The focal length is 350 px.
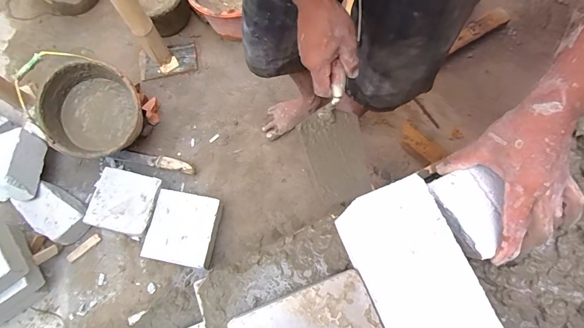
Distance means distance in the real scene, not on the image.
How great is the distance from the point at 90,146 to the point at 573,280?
1092 mm

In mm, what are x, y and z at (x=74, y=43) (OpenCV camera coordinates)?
(-873, -482, 1342)

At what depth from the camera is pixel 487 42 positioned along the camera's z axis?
1.33 metres

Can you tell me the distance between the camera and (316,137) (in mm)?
553

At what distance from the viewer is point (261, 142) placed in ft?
3.83

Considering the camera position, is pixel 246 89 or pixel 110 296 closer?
pixel 110 296

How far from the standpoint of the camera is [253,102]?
3.974 feet

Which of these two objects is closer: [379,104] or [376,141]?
[379,104]

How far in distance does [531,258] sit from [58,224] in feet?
3.77

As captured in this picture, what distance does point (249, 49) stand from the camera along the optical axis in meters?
0.74

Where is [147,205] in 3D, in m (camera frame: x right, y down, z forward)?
(-0.433, 0.125, 1.026)

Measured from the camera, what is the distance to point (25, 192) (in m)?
0.99

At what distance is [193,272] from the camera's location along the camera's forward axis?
104.6 cm

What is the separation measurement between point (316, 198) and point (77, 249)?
0.78m

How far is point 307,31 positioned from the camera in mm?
476

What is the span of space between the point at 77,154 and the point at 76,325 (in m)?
0.52

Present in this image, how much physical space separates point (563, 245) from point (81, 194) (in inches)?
49.31

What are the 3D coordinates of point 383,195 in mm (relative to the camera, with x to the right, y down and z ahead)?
(97, 34, 379)

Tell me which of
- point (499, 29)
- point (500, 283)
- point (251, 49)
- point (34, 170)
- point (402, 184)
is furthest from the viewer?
point (499, 29)

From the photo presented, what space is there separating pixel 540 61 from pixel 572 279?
112.1 cm

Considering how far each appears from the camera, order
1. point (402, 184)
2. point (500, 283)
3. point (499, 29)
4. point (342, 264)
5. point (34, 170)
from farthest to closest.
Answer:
1. point (499, 29)
2. point (34, 170)
3. point (342, 264)
4. point (500, 283)
5. point (402, 184)

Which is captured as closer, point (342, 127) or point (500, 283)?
point (500, 283)

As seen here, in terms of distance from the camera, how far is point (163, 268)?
1073 mm
